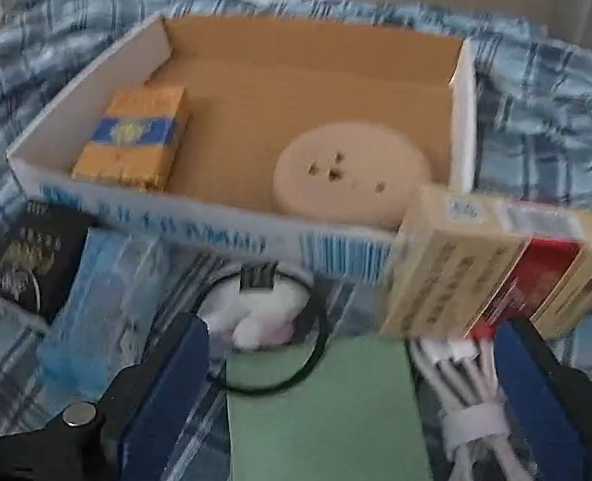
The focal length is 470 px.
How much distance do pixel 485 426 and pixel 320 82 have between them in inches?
9.80

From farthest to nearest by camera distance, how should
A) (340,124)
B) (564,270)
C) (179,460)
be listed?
(340,124)
(179,460)
(564,270)

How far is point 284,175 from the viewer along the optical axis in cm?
23.5

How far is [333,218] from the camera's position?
0.703 ft

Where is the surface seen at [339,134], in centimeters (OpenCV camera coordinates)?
(2.3, -5.8, 25.0)

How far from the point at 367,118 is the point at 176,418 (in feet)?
0.782

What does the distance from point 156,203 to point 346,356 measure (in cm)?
10.4

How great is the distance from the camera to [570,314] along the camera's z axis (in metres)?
0.163

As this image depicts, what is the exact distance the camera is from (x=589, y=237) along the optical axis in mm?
140

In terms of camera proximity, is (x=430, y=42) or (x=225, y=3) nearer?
(x=430, y=42)

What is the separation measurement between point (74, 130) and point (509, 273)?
0.864 feet

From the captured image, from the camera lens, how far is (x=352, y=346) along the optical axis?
0.570 ft

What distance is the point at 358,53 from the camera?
12.09 inches

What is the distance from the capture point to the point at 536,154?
0.253 m

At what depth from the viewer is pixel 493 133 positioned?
271mm

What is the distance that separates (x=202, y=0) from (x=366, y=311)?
1.216 feet

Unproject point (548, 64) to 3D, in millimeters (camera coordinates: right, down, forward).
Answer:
(188, -131, 296)

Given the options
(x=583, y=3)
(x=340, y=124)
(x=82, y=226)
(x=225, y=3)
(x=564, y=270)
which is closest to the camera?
(x=564, y=270)

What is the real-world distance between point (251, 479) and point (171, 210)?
0.116 metres

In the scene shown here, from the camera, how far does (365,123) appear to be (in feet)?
0.905

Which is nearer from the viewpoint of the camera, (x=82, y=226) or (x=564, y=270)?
(x=564, y=270)

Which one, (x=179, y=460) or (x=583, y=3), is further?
(x=583, y=3)

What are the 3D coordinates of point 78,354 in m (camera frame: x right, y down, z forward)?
(-0.086, 0.046, 0.167)
